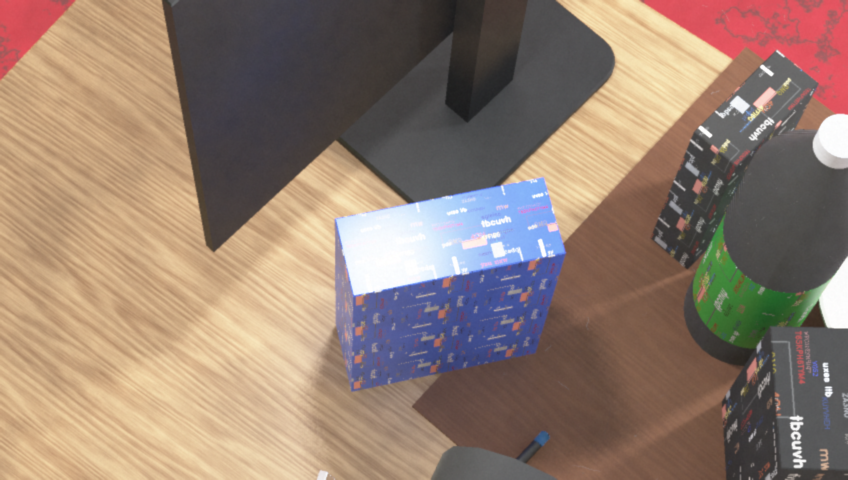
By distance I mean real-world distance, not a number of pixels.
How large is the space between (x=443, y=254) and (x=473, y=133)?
0.892 feet

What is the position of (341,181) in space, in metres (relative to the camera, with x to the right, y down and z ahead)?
(-0.066, -0.047, 1.418)

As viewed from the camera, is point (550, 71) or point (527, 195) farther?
point (550, 71)

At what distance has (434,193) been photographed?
4.613 ft

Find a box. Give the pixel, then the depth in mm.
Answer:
[729,154], 1225 mm

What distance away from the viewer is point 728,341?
1.331 meters

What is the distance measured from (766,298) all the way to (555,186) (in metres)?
0.242

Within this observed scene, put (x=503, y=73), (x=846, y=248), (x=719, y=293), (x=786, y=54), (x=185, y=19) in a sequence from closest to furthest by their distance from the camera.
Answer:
(x=185, y=19) < (x=846, y=248) < (x=719, y=293) < (x=503, y=73) < (x=786, y=54)

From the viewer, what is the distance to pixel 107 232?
139.2 centimetres

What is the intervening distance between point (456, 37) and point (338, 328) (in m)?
0.238

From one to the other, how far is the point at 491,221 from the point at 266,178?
166 mm

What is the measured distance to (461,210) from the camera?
118.8 cm

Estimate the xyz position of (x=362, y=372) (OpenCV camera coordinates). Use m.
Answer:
(-0.045, 0.098, 1.309)

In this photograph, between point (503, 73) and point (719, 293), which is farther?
point (503, 73)

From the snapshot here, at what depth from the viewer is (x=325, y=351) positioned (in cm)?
136.1

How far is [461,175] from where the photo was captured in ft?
4.636

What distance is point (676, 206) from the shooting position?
1333mm

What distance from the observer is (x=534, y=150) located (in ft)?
4.685
